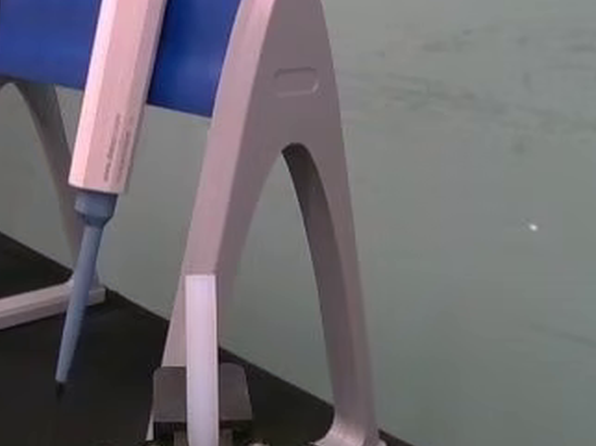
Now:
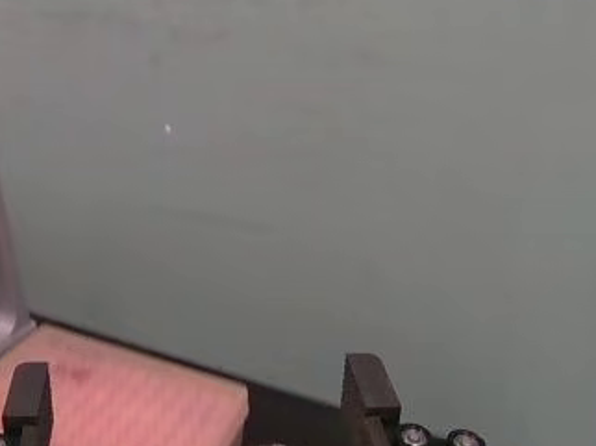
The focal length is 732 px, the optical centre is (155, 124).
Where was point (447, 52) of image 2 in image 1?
out of view
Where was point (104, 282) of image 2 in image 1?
[445, 394]
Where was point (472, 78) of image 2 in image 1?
out of view
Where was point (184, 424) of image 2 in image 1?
out of view
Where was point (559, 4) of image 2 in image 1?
out of view
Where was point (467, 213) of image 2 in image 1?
out of view
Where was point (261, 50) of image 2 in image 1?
out of view
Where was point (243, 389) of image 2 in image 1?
out of view
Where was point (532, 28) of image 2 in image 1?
out of view
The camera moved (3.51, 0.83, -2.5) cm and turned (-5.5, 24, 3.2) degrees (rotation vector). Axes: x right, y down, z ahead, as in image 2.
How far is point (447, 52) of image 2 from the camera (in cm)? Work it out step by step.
Same point in image 1: out of view, so can't triangulate
Depth by eye ≈ 60.1 cm
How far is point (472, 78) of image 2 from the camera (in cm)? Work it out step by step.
Same point in image 1: out of view, so can't triangulate
Depth by eye ≈ 59.7 cm
